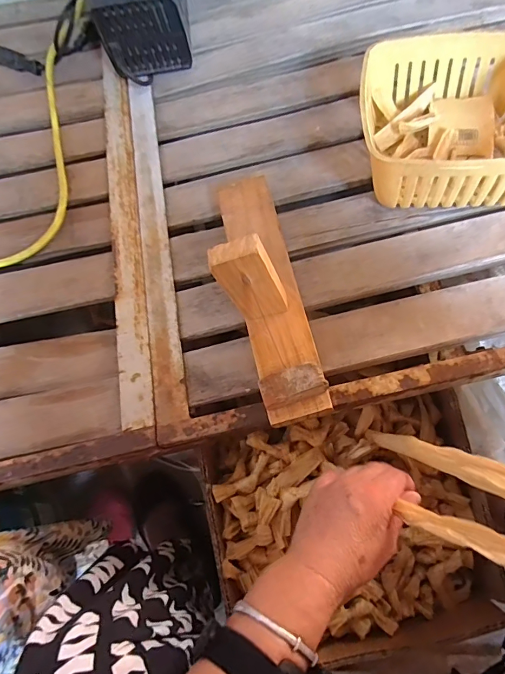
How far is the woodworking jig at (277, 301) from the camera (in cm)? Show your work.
Endpoints: (226, 185), (296, 420)
Real span ≈ 22.4 cm
Span in pixels = √((296 − 226)² + (420 − 185)²) = 245 px
Focal length ≈ 420 px
Depth = focal length × real span / span in pixels = 420 × 22.4 / 245 = 38.4 cm
